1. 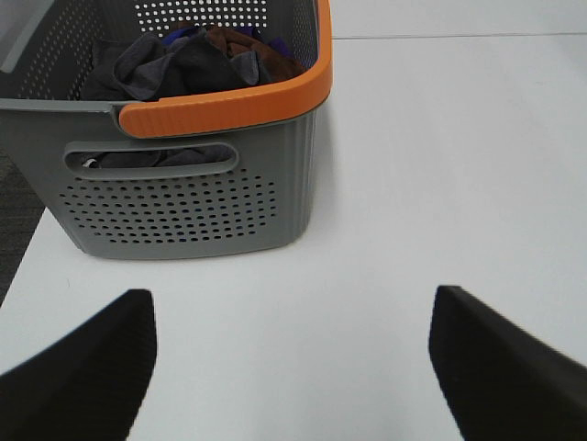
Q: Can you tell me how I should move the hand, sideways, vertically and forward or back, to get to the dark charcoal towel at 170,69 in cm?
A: 10.2 centimetres to the left, 3.8 centimetres up, 31.4 centimetres forward.
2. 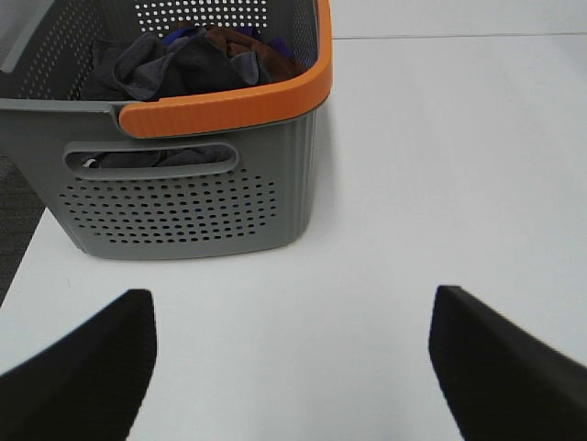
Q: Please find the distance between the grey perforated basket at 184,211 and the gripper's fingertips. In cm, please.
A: 26.7 centimetres.
